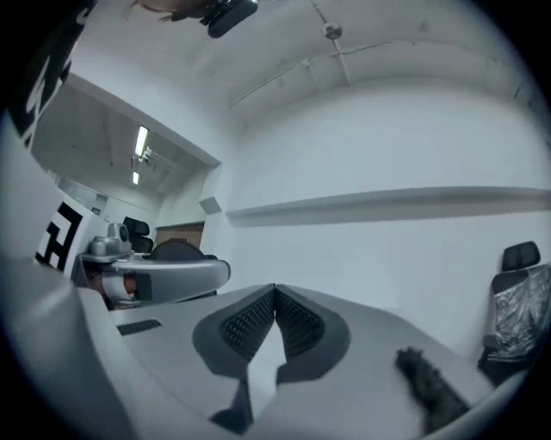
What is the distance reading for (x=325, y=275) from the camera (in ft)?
2.79

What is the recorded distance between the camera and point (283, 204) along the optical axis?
106.7 cm

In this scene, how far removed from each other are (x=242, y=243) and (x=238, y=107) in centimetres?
193.0

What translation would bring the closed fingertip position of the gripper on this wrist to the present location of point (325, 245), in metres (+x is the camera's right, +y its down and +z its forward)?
(0.366, 0.141, 0.803)

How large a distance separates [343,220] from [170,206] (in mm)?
4048

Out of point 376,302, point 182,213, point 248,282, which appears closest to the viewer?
point 376,302

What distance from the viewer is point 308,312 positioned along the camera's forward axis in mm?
64

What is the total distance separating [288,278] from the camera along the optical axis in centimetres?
98.4

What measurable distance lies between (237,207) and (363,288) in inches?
50.47

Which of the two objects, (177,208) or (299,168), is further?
(177,208)

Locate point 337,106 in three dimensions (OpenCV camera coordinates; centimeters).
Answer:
(62.4, -118.0, 101.9)

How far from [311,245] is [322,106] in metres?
1.46

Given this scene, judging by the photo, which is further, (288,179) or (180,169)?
(180,169)

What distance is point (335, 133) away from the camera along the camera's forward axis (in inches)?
36.97

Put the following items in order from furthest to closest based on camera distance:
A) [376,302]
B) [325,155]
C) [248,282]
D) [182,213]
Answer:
1. [182,213]
2. [248,282]
3. [325,155]
4. [376,302]

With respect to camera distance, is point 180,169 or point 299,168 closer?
point 299,168

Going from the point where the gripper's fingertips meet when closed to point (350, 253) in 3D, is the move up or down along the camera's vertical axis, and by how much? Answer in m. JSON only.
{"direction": "down", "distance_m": 0.186}

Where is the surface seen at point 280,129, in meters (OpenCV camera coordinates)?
(0.036, -1.042, 1.322)

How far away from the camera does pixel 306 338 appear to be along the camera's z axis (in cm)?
6.1

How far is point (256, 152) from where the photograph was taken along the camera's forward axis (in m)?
1.40

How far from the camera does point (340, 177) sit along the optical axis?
0.83 metres

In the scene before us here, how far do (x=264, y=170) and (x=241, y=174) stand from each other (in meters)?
0.35

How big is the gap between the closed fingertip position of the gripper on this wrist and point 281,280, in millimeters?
1010

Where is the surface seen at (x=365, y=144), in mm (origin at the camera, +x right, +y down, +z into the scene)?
(663, -560, 782)

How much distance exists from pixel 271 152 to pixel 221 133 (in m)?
0.81

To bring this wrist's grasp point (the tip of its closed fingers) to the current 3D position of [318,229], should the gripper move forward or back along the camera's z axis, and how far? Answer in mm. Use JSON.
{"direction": "forward", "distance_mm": 864}

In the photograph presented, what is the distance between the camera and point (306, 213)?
41.80 inches
